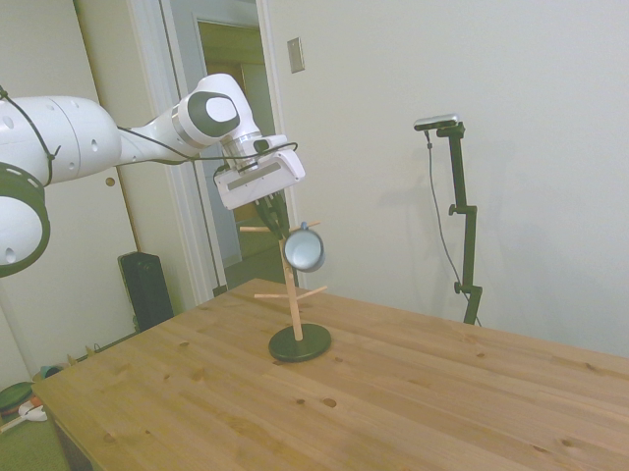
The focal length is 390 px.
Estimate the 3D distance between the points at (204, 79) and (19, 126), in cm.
36.7
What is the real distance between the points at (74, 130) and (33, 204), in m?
0.128
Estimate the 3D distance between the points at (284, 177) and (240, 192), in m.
0.114
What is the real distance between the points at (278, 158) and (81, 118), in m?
0.349
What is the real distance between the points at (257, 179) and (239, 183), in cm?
4.9
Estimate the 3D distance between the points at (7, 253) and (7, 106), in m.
0.182
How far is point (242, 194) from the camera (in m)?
0.822
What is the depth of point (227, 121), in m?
0.699
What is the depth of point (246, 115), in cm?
76.6
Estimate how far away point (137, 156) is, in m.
0.684
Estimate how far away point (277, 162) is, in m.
0.767
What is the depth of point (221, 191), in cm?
84.0
